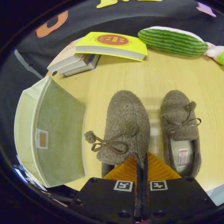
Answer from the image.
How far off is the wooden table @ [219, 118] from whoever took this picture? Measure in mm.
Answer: The camera is 184 millimetres from the wooden table @ [219, 118].
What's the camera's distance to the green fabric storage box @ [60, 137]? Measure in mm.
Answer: Estimated at 211 millimetres.
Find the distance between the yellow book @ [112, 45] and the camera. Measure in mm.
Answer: Its depth is about 299 millimetres.
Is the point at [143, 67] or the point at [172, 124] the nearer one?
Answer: The point at [172, 124] is the nearer one.
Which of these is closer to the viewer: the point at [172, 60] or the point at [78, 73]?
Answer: The nearer one is the point at [172, 60].
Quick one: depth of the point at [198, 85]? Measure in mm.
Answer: Estimated at 245 millimetres.
